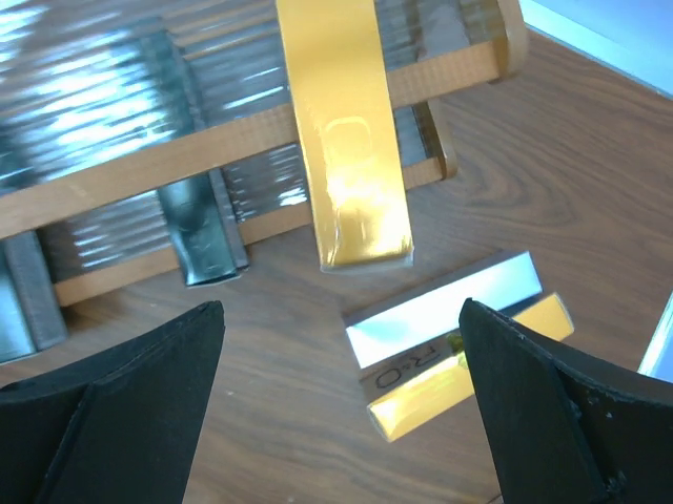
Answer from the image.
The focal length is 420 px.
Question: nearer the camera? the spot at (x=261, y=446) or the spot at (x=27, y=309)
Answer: The spot at (x=27, y=309)

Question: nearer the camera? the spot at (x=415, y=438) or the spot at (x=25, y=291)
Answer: The spot at (x=25, y=291)

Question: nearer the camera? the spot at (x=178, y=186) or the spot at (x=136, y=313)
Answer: The spot at (x=178, y=186)

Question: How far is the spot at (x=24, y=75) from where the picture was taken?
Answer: 27.8cm

